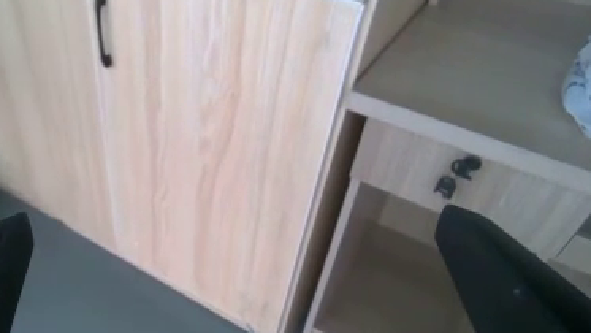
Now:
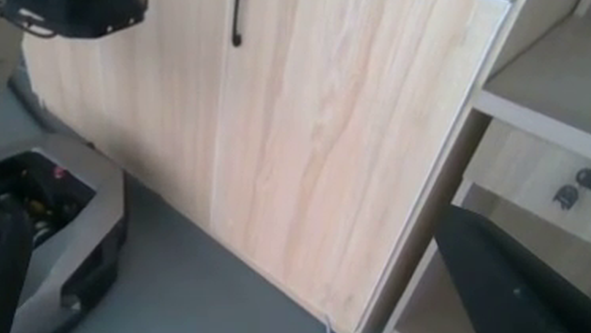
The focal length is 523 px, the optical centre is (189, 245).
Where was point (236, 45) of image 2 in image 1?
[107, 66]
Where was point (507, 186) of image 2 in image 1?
[392, 181]
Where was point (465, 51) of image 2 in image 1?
[329, 55]
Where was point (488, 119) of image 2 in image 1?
[363, 119]
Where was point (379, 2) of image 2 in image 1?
[239, 12]
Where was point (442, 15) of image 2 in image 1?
[302, 20]
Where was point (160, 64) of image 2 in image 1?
[35, 91]
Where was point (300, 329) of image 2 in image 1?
out of view
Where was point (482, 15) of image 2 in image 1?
[339, 18]
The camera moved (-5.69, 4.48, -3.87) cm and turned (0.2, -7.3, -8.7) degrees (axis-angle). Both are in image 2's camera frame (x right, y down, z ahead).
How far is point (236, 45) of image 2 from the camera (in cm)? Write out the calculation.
In image 1: (107, 66)
Lens distortion: small
Corrected for the turn = (107, 66) rotated by (-0.2, 7.3, 8.7) degrees = (202, 64)
Shift in x = 202 - 236 = -34 px
Pixels from centre = 202 - 189 = 13 px
Depth = (focal length * move right - pixels from centre * move ahead) / shift = (523 * (-5.69) - 13 * (-3.87)) / (-34) = (-2975.87 - (-50.31)) / (-34) = -2925.56 / (-34) = 86.0 cm
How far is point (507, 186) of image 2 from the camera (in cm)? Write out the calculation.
In image 1: (392, 181)
Lens distortion: small
Corrected for the turn = (392, 181) rotated by (-0.2, 7.3, 8.7) degrees = (481, 218)
Shift in y = 218 - 186 = 32 px
Pixels from centre = 218 - 245 = -27 px
Depth = (focal length * move down - pixels from centre * move ahead) / shift = (523 * 4.48 - (-27) * (-3.87)) / 32 = (2343.04 - 104.49) / 32 = 2238.55 / 32 = 70.0 cm
